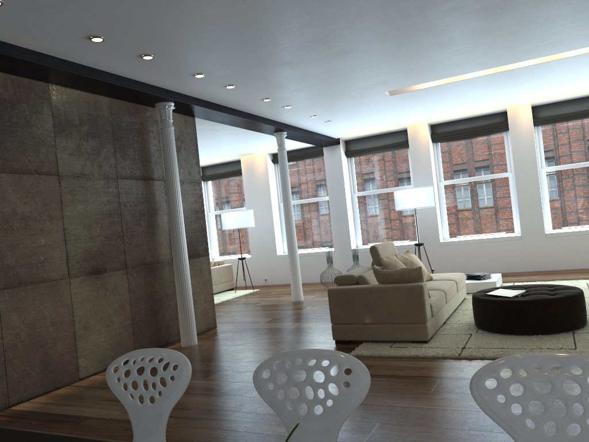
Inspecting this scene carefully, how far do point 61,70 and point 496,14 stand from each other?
398cm

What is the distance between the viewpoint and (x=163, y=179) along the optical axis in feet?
20.7

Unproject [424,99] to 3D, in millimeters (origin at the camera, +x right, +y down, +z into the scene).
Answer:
(1995, -1863, 7810)

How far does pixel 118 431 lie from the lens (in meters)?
3.50

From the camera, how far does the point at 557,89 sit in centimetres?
812

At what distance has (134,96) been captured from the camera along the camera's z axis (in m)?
5.66

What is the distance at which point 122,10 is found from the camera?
3.79 m

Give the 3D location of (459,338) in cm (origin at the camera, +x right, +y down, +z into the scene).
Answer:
(161, 114, 495)

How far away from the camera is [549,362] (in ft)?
4.60

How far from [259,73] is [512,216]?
20.3 feet

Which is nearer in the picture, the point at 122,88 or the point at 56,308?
the point at 56,308

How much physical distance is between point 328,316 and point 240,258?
4214mm

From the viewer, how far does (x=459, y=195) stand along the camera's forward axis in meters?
10.0

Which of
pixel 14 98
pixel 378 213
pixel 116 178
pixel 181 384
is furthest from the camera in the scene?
pixel 378 213

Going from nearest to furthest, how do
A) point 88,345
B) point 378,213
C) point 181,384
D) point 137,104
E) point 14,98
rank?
point 181,384
point 14,98
point 88,345
point 137,104
point 378,213

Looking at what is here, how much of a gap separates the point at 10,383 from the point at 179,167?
127 inches

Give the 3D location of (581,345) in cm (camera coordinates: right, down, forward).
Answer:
(241, 105, 428)

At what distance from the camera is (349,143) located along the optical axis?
1096 centimetres

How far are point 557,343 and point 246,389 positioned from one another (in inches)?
106

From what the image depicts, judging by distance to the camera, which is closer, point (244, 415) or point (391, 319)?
point (244, 415)

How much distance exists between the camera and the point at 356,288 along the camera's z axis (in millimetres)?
5176

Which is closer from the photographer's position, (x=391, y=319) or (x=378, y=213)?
(x=391, y=319)

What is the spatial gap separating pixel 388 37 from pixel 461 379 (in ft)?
10.5
